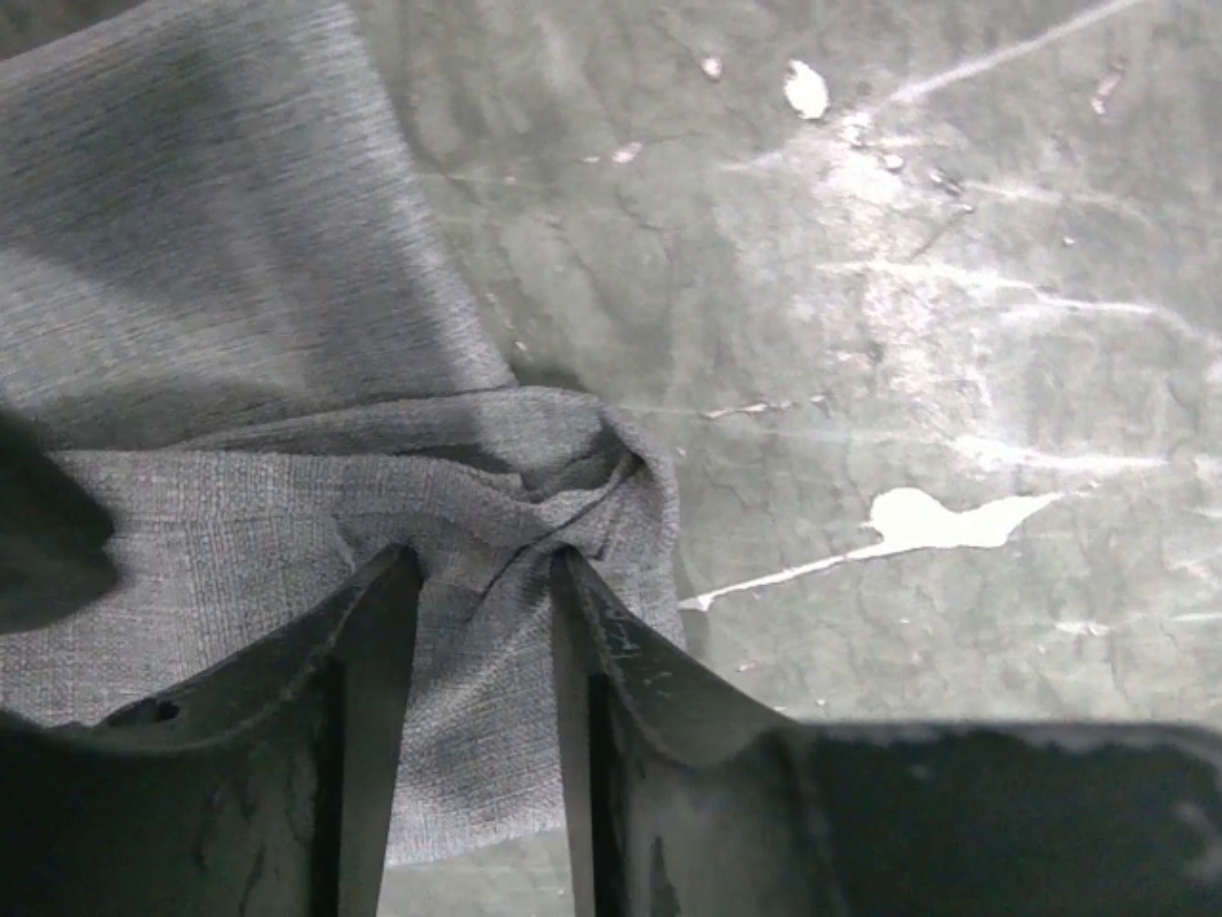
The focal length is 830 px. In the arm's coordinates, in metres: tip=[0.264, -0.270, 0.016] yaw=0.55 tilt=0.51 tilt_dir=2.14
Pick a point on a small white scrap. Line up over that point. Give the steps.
Small white scrap: at (804, 85)
Spot straight below the gripper: (480, 555)
Offset right in the image ~ 0.051 m
Offset up in the image ~ 0.079 m
Image right, in the arm's axes = (cos(yaw), sin(yaw)) = (cos(0.55), sin(0.55)) = (0.853, 0.523)
Image up, in the arm's axes = (-sin(yaw), cos(yaw)) = (-0.523, 0.853)
Move = offset right * image right + offset up * image up = 0.051 * (0.853, 0.523) + 0.079 * (-0.523, 0.853) = (0.002, 0.094) m
New position = tip + move = (0.264, -0.270) + (0.002, 0.094) = (0.266, -0.176) m
Distance to move = sqrt(0.002**2 + 0.094**2) = 0.094 m
Lined up before the move (within 0.02 m)? 0.094 >= 0.02, so no
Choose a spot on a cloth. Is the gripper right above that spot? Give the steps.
Cloth: at (130, 214)
Spot straight below the gripper: (480, 555)
Offset right in the image ~ -0.054 m
Offset up in the image ~ 0.060 m
Image right, in the arm's axes = (cos(yaw), sin(yaw)) = (cos(0.55), sin(0.55)) = (0.853, 0.523)
Image up, in the arm's axes = (-sin(yaw), cos(yaw)) = (-0.523, 0.853)
Move = offset right * image right + offset up * image up = -0.054 * (0.853, 0.523) + 0.060 * (-0.523, 0.853) = (-0.077, 0.023) m
New position = tip + move = (0.264, -0.270) + (-0.077, 0.023) = (0.187, -0.247) m
Distance to move = sqrt((-0.077)**2 + 0.023**2) = 0.080 m
Lined up (within 0.02 m)? 0.080 >= 0.02, so no
